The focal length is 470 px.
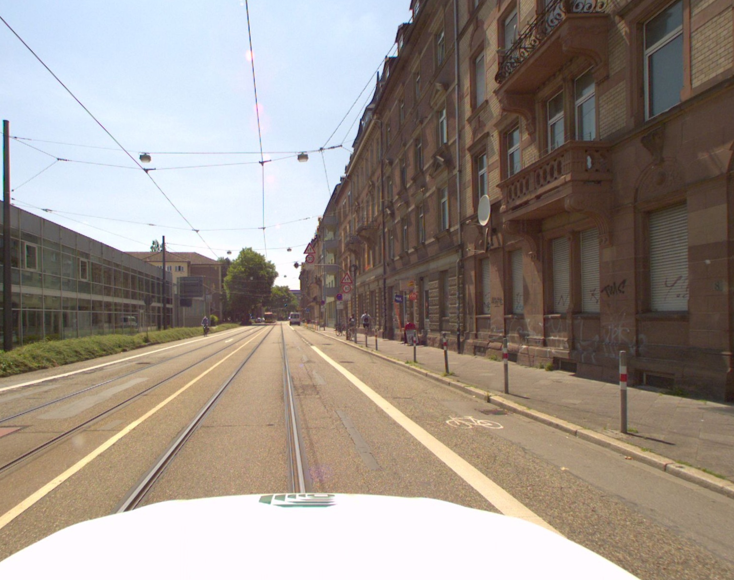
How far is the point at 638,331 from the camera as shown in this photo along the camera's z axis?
10.0 m

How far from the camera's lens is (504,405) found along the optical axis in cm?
856

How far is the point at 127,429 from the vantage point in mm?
5718

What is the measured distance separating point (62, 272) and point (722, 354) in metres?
29.4

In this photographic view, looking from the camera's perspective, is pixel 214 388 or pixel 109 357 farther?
pixel 109 357

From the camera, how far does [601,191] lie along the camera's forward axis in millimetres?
10649

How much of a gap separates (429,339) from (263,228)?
29.8ft

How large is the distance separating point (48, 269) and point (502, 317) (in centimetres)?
2380

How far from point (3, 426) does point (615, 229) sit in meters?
11.5

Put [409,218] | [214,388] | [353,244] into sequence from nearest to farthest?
[214,388] < [409,218] < [353,244]

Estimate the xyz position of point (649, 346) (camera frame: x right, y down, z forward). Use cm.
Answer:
(516, 109, 972)

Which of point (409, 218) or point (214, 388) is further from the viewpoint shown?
point (409, 218)

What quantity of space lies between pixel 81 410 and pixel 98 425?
55.4 inches

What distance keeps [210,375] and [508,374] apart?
24.6ft

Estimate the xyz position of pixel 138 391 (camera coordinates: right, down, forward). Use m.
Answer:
(-4.68, 2.04, 8.78)

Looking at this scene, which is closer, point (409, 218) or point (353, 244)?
point (409, 218)

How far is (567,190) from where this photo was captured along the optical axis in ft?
35.4

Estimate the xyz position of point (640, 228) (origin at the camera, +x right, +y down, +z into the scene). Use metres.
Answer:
(5.12, -1.13, 10.10)

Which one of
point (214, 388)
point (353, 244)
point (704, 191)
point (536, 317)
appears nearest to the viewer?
point (704, 191)

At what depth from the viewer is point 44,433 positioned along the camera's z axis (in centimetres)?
539

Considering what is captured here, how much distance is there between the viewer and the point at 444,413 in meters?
7.67

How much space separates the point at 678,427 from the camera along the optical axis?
6.55m

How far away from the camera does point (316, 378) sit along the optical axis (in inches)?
439
